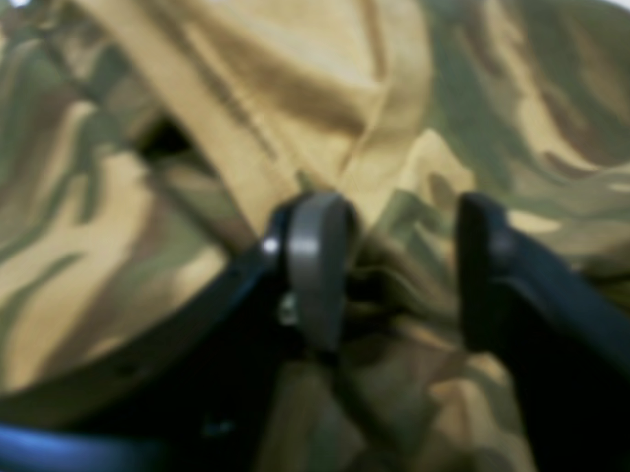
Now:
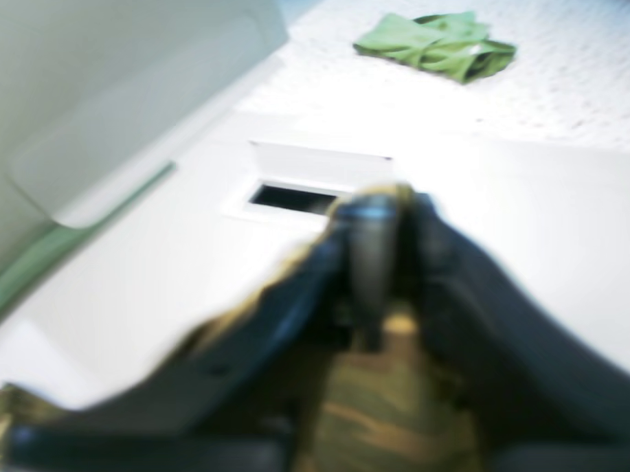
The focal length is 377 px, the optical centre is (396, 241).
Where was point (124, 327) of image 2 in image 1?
out of view
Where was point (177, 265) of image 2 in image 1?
out of view
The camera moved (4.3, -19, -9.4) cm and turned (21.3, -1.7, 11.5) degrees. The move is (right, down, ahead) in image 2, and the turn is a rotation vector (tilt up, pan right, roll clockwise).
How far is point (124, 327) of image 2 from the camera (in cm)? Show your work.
Match in image 1: out of view, so can't triangulate
Depth ≈ 37.9 cm
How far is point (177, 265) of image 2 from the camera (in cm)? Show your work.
Match in image 1: out of view, so can't triangulate
Depth ≈ 42.7 cm
